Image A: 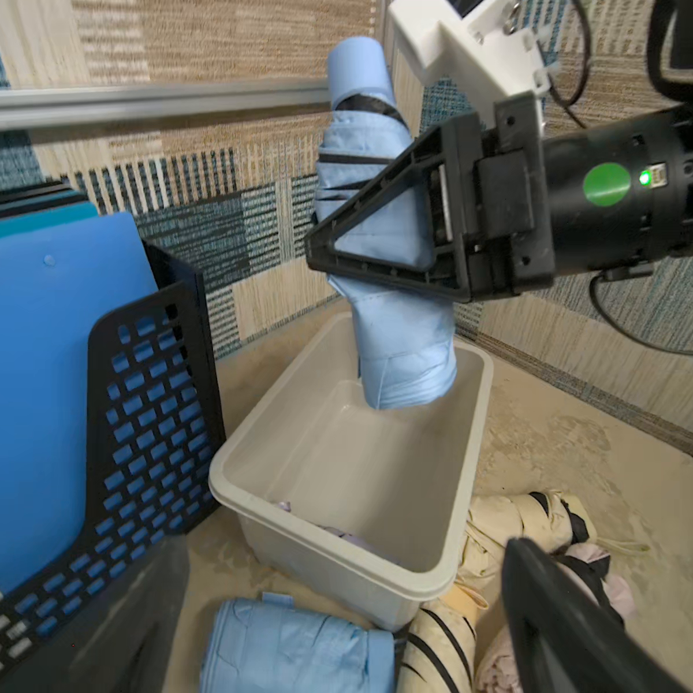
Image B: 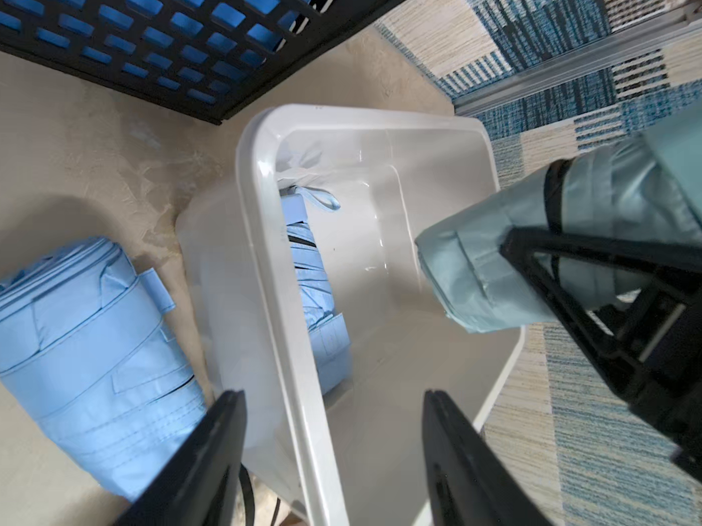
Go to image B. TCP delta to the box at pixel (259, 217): 3.1 centimetres left, 2.9 centimetres up, 5.5 centimetres forward
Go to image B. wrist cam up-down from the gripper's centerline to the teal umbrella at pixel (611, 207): 2.1 centimetres up
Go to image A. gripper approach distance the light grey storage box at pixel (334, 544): 12.8 centimetres
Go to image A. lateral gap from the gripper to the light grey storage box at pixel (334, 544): 1.0 centimetres left
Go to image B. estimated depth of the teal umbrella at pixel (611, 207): 15.7 centimetres
